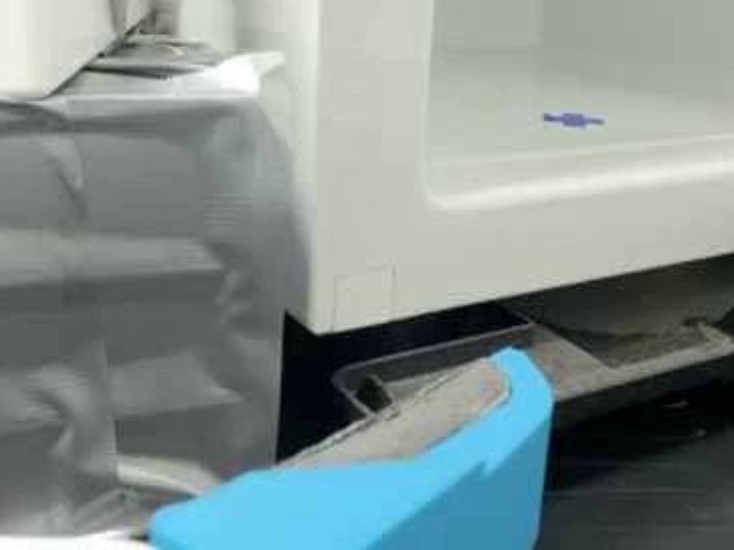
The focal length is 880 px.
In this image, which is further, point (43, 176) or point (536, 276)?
point (536, 276)

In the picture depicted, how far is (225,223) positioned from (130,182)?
0.075 feet

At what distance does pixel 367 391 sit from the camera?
0.787ft

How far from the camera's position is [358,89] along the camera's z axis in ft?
0.727

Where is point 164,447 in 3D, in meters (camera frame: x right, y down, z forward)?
(-0.050, 0.043, 0.220)

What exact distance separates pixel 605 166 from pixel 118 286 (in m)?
0.170

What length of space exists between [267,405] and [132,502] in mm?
40

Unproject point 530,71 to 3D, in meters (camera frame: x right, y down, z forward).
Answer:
(0.093, -0.116, 0.496)

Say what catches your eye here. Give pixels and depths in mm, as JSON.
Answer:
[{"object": "white cabinet", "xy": [360, 209], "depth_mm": 233}]

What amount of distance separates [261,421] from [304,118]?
0.078 meters

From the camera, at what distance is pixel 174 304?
8.12 inches

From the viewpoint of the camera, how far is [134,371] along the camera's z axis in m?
0.210

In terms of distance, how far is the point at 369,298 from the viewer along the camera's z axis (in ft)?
0.800

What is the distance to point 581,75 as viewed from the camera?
495 mm

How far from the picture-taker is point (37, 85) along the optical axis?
0.180 m

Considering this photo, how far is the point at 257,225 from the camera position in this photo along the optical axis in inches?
8.07
